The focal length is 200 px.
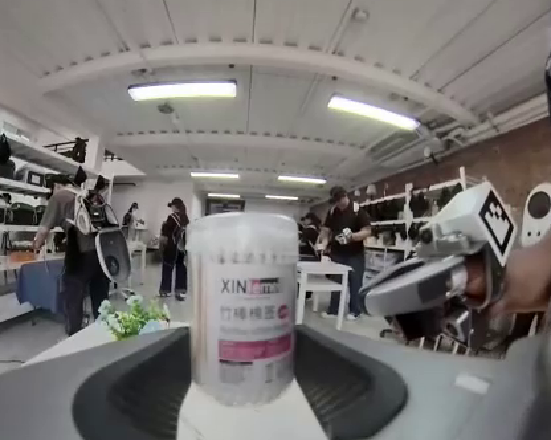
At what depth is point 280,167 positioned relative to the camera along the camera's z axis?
16.082ft

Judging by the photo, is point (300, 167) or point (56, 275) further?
point (300, 167)

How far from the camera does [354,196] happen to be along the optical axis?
4.73 metres

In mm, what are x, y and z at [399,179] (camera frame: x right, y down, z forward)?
(2508, -817, 3827)

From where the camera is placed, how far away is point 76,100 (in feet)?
5.61

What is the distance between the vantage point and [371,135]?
3.33m

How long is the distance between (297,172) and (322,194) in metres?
0.89

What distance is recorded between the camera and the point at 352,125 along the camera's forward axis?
3.06 m

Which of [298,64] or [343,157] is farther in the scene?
[343,157]

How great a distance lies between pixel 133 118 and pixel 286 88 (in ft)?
8.03

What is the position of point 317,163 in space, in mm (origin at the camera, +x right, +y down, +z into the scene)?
(997, -1318, 4681)

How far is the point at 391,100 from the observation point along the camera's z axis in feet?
7.53

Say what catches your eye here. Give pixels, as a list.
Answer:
- container [243,292]

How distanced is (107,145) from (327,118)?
4.03 metres

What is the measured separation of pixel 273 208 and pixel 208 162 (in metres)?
2.05

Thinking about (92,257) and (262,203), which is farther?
(262,203)

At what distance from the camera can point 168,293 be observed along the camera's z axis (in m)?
2.80

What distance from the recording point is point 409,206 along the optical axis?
116.26 inches
